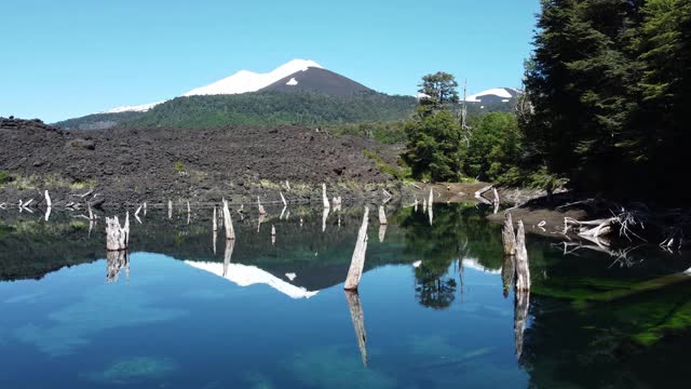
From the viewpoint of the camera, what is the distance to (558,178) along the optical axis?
44.9 meters

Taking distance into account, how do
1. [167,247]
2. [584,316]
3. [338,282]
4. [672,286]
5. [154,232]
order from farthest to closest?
[154,232], [167,247], [338,282], [672,286], [584,316]

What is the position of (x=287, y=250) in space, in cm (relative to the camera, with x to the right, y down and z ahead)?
(-353, 340, 3709)

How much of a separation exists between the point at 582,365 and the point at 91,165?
72727mm

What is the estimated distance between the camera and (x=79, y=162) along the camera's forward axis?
7694 cm

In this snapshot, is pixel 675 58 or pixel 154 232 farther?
pixel 154 232

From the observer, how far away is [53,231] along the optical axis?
1800 inches

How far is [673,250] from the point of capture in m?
31.6

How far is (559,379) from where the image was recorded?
13867mm

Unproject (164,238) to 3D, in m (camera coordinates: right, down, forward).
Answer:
(-12.80, 3.09, 42.94)

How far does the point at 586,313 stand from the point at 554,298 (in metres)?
2.33

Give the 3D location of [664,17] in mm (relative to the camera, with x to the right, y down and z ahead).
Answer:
(15332, -8483, 29156)

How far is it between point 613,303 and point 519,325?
4461 millimetres

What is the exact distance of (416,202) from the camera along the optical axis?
7525 centimetres

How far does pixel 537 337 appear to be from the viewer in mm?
17344

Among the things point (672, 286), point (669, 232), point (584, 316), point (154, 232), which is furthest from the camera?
point (154, 232)

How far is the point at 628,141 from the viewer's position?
1302 inches

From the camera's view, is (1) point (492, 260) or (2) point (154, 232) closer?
(1) point (492, 260)

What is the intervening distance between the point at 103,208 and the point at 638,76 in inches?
2217

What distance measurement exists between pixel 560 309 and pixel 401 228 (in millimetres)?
28005

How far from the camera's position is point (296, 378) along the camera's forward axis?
14.3 metres

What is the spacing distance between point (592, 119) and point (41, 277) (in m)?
33.4

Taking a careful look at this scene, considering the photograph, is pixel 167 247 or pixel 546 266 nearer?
pixel 546 266
